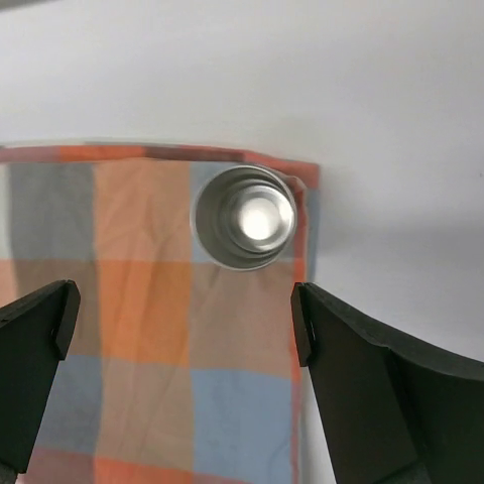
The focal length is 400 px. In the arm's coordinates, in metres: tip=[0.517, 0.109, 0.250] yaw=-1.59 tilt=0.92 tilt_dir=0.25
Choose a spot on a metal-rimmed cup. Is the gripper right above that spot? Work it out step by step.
Metal-rimmed cup: at (244, 211)
Going straight down, the gripper lands at: (261, 265)
Error right in the picture ≈ -0.027 m
Error up in the picture ≈ 0.045 m
Picture right, in the arm's axes = (cos(yaw), sin(yaw)) = (cos(-1.59), sin(-1.59)) = (-0.019, -1.000)
Picture up, in the arm's axes = (-sin(yaw), cos(yaw)) = (1.000, -0.019)
Move = error right * picture right + error up * picture up = -0.027 * (-0.019, -1.000) + 0.045 * (1.000, -0.019) = (0.046, 0.026) m
New position = tip + move = (0.517, 0.109) + (0.046, 0.026) = (0.563, 0.135) m
Distance to move = sqrt(0.046^2 + 0.026^2) = 0.053 m
Lined up (within 0.02 m)? 0.053 >= 0.02, so no
